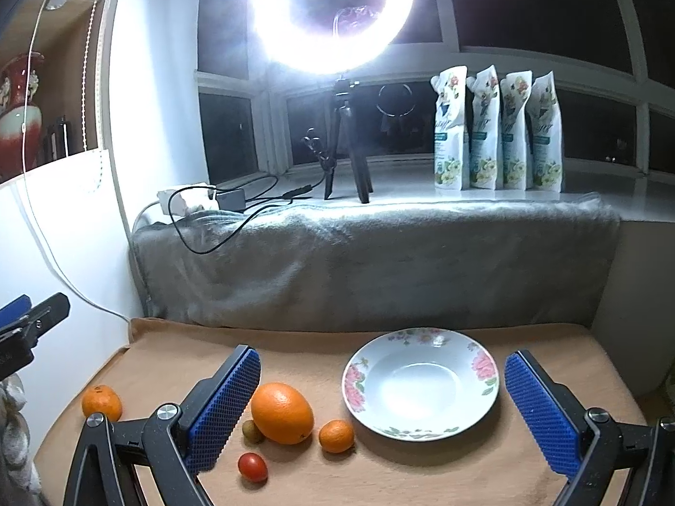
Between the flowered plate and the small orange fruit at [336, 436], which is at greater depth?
flowered plate
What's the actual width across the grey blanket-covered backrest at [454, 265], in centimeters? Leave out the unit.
17.6
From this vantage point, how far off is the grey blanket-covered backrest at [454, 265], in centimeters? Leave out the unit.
37.0
